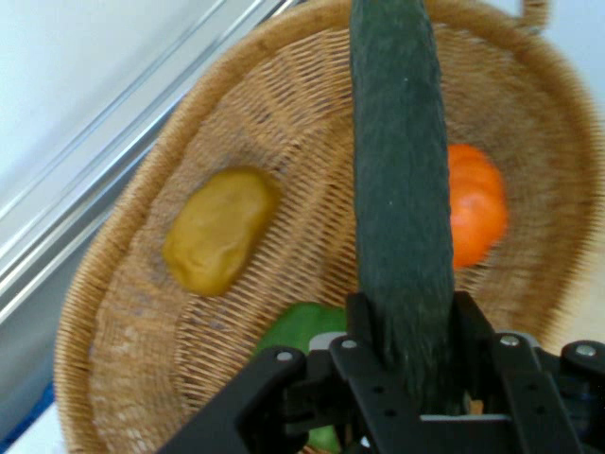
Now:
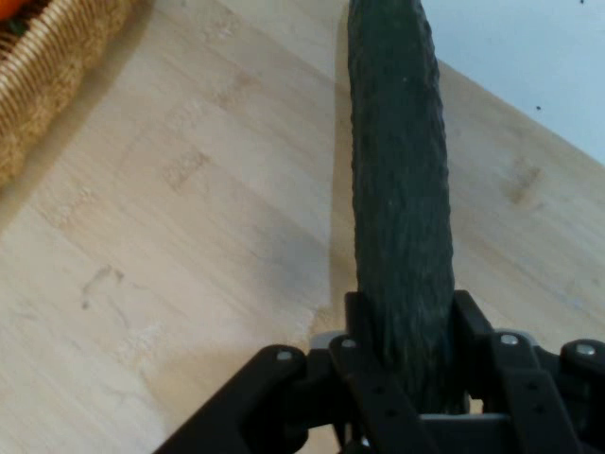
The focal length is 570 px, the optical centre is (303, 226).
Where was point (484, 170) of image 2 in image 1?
out of view
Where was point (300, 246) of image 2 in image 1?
out of view
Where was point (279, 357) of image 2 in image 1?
on the gripper
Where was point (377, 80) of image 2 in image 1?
moved
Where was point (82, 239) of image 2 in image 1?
hidden
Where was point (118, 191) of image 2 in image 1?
hidden
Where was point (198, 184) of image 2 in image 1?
out of view
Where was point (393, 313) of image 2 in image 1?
moved
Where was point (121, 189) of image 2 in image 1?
hidden
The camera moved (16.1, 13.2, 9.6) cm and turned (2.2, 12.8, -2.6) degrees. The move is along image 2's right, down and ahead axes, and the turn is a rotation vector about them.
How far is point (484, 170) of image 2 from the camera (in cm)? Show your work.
Match in image 1: out of view, so can't triangulate
Estimated depth ≈ 26.5 cm
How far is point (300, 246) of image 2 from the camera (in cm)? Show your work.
Match in image 1: out of view, so can't triangulate
Estimated depth ≈ 24.9 cm
